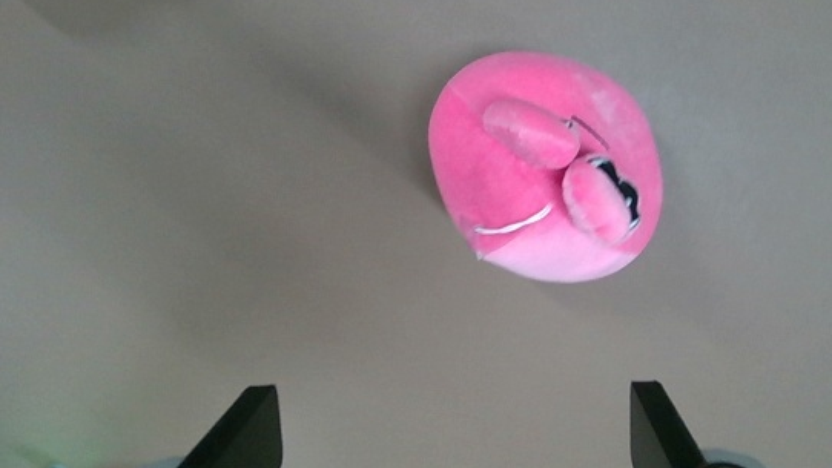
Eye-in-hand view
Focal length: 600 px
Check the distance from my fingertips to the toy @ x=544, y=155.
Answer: 206 mm.
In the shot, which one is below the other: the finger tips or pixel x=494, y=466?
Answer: Pixel x=494, y=466.
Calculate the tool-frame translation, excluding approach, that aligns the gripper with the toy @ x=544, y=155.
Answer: Right 42 mm and up 50 mm.
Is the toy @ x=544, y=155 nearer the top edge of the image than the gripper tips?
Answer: Yes.
